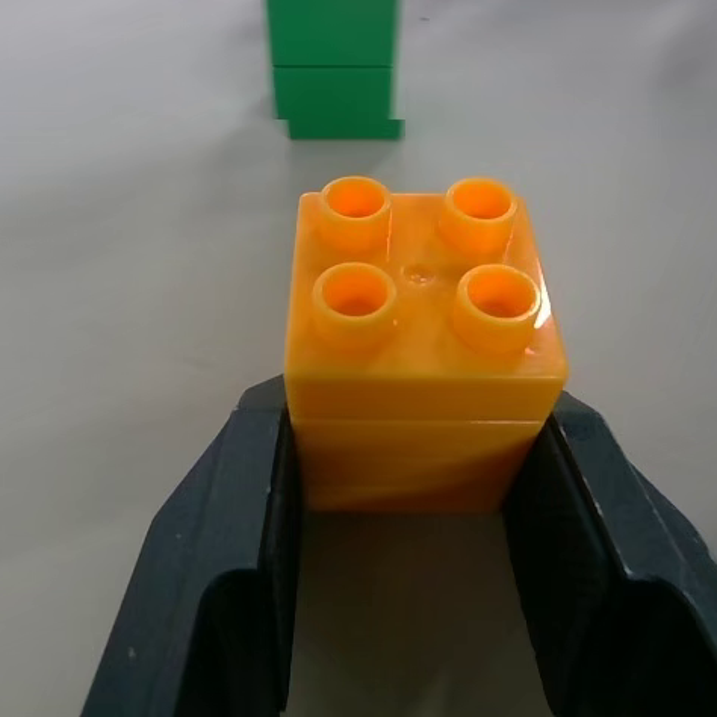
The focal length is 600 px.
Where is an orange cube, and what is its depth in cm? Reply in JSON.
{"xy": [421, 344], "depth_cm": 7.1}
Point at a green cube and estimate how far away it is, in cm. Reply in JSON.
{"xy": [335, 58], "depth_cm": 14.2}
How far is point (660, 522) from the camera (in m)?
0.063
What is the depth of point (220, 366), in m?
0.104
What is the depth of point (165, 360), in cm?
10.8
